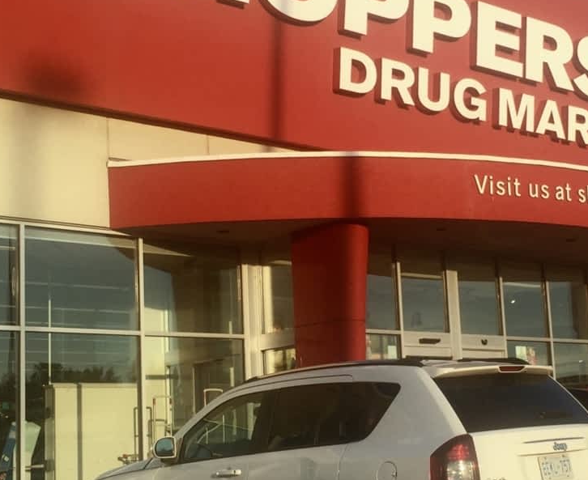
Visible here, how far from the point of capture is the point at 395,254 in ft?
57.4

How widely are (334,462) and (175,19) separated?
8926 mm

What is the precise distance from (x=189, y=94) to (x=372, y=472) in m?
8.80

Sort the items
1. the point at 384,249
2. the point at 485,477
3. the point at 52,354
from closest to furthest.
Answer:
the point at 485,477 → the point at 52,354 → the point at 384,249

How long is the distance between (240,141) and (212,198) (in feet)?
6.35

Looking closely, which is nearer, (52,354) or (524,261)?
(52,354)

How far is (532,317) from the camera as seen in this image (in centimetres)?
1965

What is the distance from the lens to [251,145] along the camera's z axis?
16.4 metres

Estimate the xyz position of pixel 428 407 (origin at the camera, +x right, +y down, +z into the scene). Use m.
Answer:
(0.88, 1.10, 7.64)

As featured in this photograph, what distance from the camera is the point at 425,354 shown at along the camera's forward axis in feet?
58.6

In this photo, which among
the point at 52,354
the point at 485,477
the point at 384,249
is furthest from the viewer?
the point at 384,249

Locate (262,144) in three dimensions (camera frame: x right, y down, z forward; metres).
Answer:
(-0.44, -1.35, 16.50)

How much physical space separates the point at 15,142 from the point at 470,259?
308 inches

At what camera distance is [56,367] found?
14195 mm

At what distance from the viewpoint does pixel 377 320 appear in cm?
1722

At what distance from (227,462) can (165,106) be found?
749 centimetres

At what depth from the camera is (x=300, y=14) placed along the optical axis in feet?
54.5

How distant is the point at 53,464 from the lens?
556 inches

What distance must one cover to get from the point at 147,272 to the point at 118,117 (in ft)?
6.69

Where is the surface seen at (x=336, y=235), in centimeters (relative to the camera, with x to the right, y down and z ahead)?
(55, -6, 1499)

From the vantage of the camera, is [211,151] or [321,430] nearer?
[321,430]

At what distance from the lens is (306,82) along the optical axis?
16.8 m

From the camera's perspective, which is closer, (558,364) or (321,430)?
(321,430)
